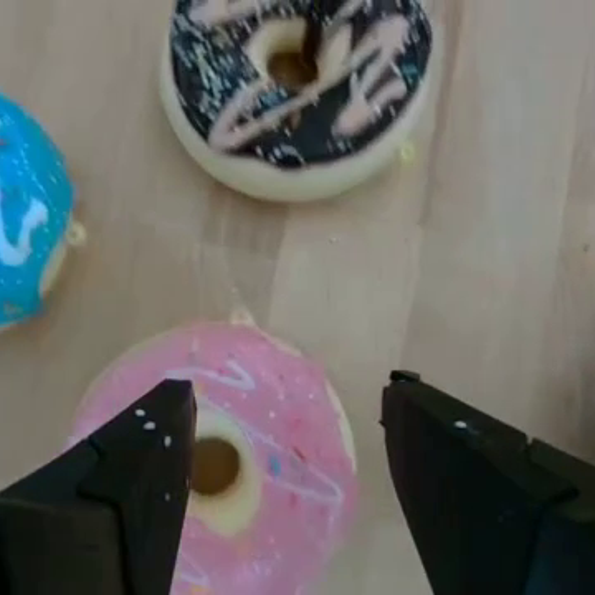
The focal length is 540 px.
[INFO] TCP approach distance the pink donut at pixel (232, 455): 31 mm.
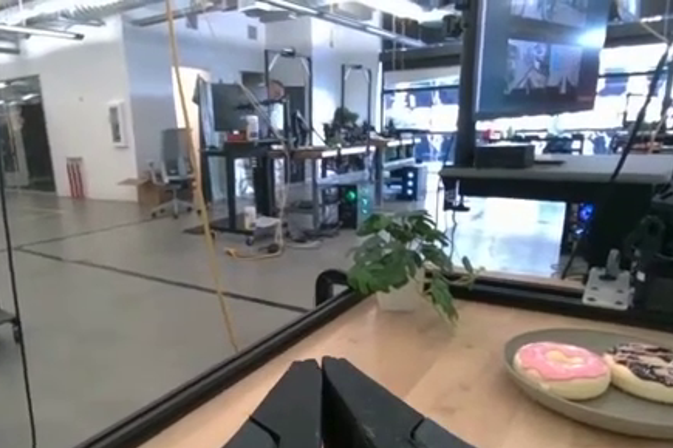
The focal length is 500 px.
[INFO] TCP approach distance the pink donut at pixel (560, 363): 313 mm.
